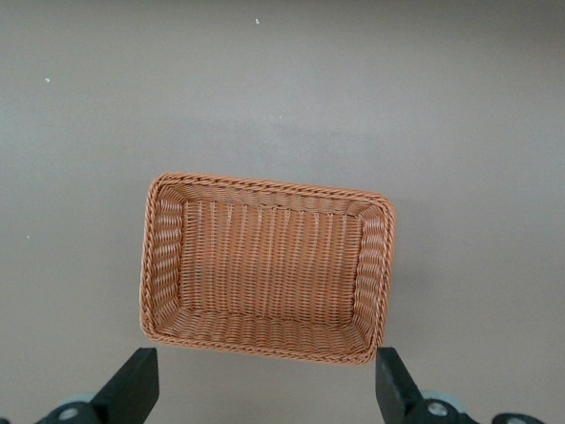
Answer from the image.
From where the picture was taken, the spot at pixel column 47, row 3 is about 57.7 cm away.
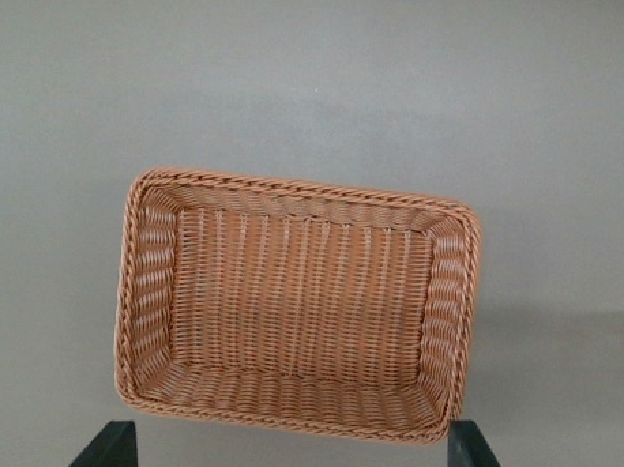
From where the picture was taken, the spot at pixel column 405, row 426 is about 50.6 cm away.
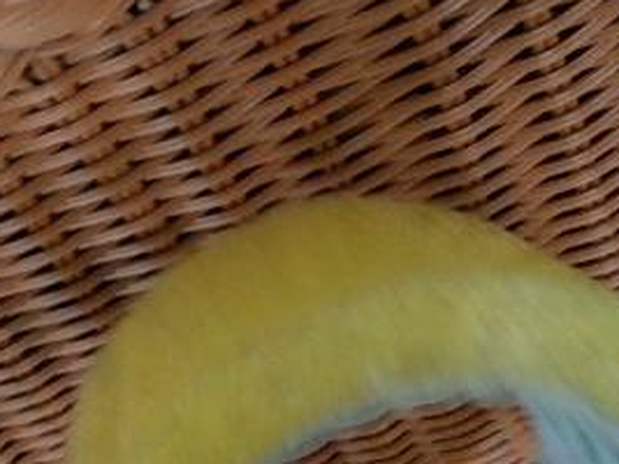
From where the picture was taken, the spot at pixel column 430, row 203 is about 18.9 cm away.
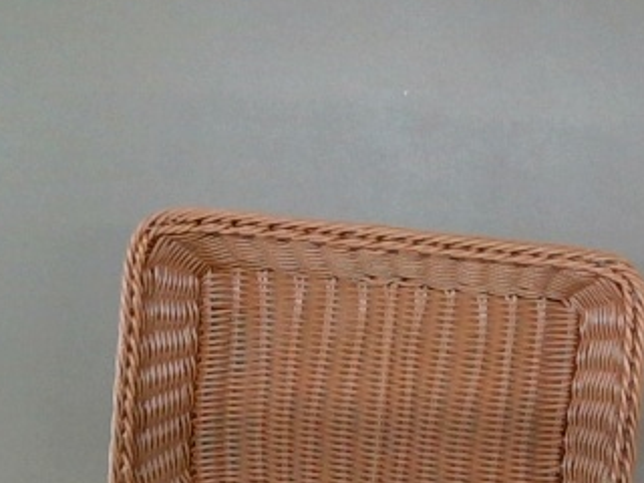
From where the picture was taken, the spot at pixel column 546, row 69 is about 55.9 cm away.
